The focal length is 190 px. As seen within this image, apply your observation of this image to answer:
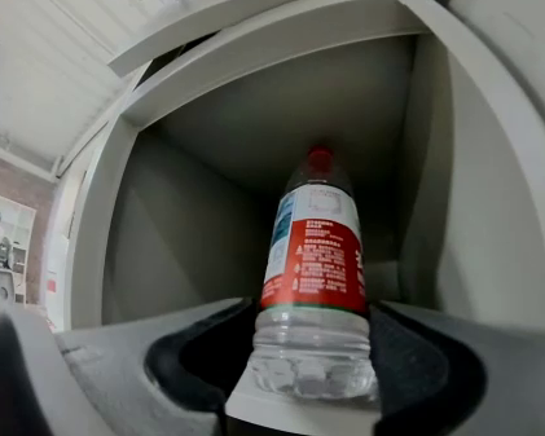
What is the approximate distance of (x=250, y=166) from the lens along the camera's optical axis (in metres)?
0.300

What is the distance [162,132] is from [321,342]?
10.41 inches

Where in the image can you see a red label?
(315, 256)

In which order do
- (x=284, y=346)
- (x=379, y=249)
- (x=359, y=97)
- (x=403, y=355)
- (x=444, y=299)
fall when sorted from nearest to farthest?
(x=403, y=355), (x=284, y=346), (x=444, y=299), (x=359, y=97), (x=379, y=249)

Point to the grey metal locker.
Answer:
(497, 205)

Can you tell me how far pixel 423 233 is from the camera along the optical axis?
18.1 cm

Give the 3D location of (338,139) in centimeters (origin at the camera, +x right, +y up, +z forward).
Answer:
(8.2, 10.1, 22.8)

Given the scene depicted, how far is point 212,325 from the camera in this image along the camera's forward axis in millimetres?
68

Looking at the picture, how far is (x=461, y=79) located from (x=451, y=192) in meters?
0.079

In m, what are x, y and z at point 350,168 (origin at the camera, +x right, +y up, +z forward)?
(0.129, 0.083, 0.304)

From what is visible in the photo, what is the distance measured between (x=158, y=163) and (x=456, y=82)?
28.8 centimetres

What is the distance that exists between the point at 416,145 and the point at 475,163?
0.113 metres

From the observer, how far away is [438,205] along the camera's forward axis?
13.3 cm

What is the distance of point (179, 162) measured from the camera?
25.3 centimetres

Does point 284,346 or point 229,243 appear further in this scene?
point 229,243

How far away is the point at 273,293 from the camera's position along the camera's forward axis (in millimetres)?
95

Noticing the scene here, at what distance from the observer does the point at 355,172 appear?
0.314 metres

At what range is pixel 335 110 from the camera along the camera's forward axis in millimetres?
181

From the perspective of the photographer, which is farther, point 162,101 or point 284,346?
point 162,101
